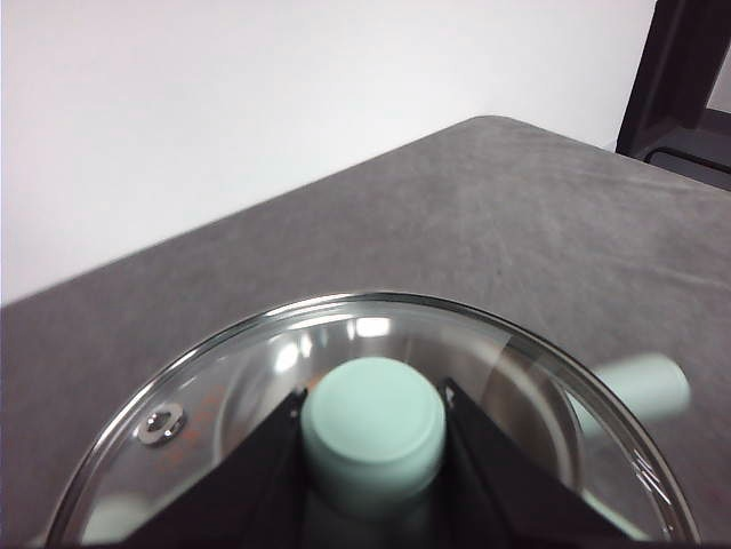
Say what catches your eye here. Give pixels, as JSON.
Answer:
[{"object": "glass lid", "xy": [343, 379]}]

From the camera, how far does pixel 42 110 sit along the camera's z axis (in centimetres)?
45.0

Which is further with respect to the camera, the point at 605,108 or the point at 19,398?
the point at 605,108

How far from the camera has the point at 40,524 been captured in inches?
12.82

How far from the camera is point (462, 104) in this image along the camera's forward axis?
2.780ft

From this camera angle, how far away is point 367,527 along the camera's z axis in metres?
0.10

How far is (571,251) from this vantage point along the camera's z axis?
578mm

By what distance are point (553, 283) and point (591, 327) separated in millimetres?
68

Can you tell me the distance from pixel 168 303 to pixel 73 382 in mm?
107

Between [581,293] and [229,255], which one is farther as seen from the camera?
[229,255]

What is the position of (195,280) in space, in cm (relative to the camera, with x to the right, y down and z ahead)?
(-18.0, 0.6, 52.4)

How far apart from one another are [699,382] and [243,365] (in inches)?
15.92

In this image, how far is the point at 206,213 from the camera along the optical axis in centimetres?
60.6

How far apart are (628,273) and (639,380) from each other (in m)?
0.30

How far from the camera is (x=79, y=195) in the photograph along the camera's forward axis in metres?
0.50

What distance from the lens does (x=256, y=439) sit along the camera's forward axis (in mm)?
93

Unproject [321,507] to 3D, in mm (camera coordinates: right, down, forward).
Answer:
(-10, 45, 100)

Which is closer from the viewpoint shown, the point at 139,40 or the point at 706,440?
the point at 706,440
